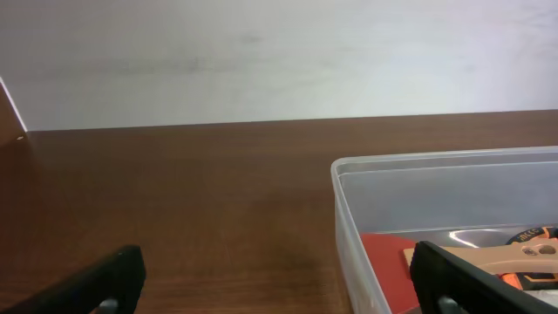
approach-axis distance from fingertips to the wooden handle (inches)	4
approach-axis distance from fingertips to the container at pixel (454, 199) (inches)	7
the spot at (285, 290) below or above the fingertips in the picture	below
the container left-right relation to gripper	right
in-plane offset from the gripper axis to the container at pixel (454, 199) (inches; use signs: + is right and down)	8, 4
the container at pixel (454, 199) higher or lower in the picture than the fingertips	higher
